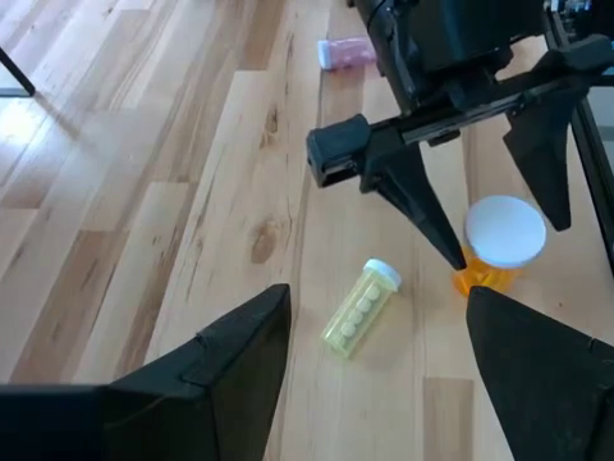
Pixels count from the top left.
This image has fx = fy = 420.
If you pan a magnifier downward starting at the photo's top edge, which of the yellow-green bottle at (360, 307) or the white cap at (504, 237) does it pass over first?
The white cap
Suppose the image is cut in two down the middle and only the left piece is saved. Is the white cap at (504, 237) in the saved piece?
No
Suppose we store range-from-camera for the pink bottle at (347, 51) and the white cap at (504, 237). Which gets the maximum of the two ranges, the pink bottle at (347, 51) or the white cap at (504, 237)?
The pink bottle
In top-left-origin pixel coordinates, is the y of the pink bottle at (347, 51) minus the y of the yellow-green bottle at (360, 307) negative or positive?
Negative
Which direction, left or right, would you tug the white cap at (504, 237) to get it farther from the middle of the image?
Right
